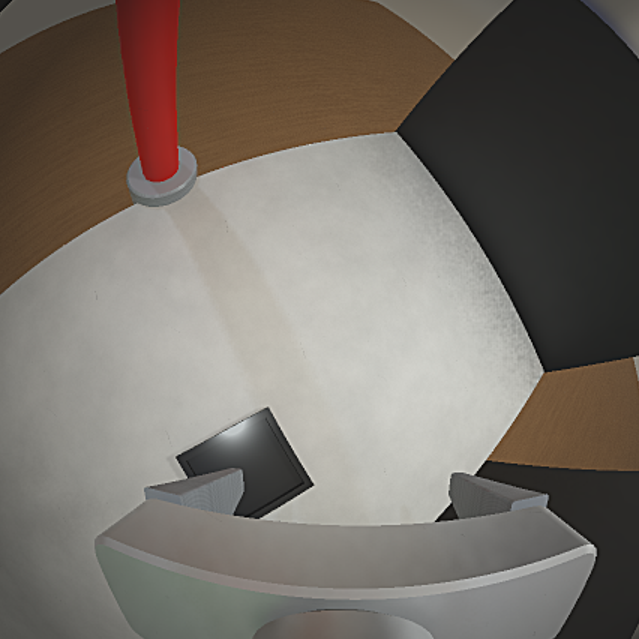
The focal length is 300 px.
- Out of the point at (569, 299) and the tray @ (258, 462), which is closer in?
= tray @ (258, 462)
- I'd like the distance from the camera to the point at (447, 197). Use centimeters. Just the number.
= 48.8
- Distance of the tray @ (258, 462) relative to the point at (221, 128), in centimeters? Just the number.
= 163.7
- How far is the point at (68, 366) from me, looking through this camera, in centimeters? Just the number.
= 23.3
- distance camera the point at (369, 510)
Use centimeters. Just the number.
= 28.9
- the depth at the point at (221, 128), in centimeters? Just the number.
= 132.3
- How far does the camera sit from the point at (479, 383), in centimeters? Just the number.
= 38.6
